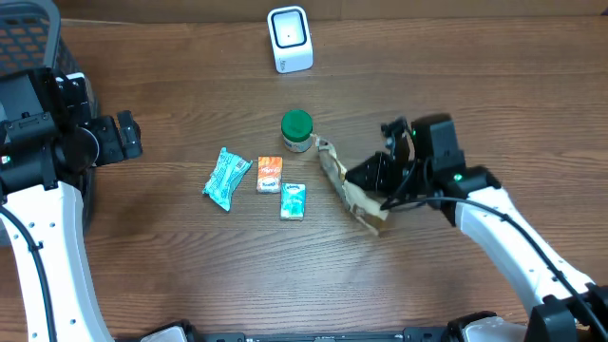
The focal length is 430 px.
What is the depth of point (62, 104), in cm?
51.0
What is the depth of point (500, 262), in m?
0.516
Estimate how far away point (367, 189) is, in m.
0.722
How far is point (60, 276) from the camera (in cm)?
39.6
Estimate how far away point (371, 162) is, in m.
0.759
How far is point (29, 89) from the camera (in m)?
0.469
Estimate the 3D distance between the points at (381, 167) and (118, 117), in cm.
41.3
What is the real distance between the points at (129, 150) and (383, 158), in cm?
39.6
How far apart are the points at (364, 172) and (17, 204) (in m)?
0.542
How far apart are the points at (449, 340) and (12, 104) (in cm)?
69.3
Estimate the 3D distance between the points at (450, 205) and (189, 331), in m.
0.451
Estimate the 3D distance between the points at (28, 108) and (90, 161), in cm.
11.0
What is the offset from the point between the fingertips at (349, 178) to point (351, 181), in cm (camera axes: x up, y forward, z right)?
-0.7, -1.4, 0.2
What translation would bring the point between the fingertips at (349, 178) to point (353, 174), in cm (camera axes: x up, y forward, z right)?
0.7, -1.5, 0.7
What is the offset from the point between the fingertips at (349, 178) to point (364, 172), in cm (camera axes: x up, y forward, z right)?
1.1, -1.9, 2.6
